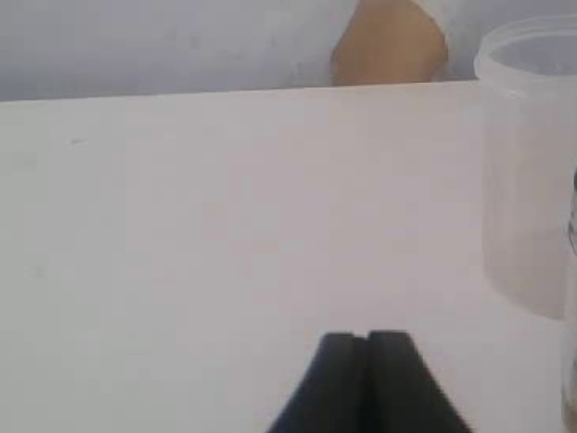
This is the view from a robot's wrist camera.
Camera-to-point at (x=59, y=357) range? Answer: 0.381 meters
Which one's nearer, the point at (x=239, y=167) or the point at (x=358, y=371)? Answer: The point at (x=358, y=371)
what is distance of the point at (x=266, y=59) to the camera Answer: 0.674 meters
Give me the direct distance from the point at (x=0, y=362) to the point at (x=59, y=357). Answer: 0.026 meters
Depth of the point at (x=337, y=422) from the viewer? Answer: 0.089 meters
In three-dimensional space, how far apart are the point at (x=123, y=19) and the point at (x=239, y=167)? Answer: 0.211 meters
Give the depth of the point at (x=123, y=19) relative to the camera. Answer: 0.659 meters
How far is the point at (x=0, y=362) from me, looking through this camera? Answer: 0.382 meters
